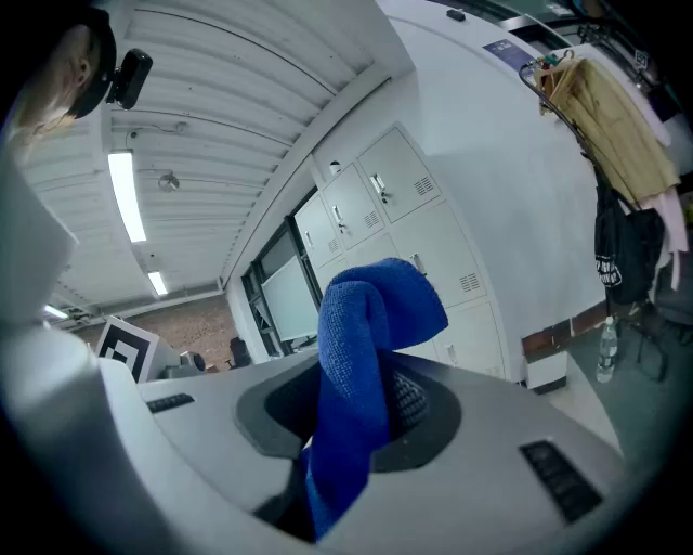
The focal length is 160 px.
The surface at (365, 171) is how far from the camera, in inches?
30.6
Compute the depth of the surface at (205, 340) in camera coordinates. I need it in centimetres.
351.0
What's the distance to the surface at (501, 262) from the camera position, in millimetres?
779
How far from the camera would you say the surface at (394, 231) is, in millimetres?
740
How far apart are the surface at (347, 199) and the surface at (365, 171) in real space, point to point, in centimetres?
18.1
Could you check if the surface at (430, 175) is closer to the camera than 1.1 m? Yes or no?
yes
